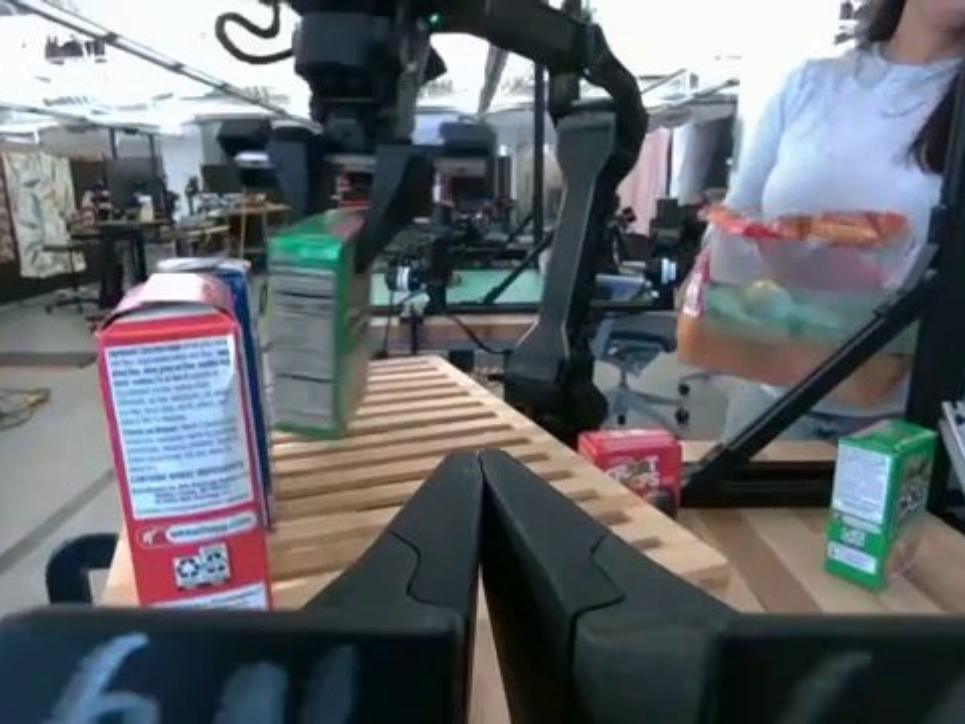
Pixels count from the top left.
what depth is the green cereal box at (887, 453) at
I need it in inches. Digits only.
19
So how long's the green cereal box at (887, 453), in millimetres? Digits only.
135
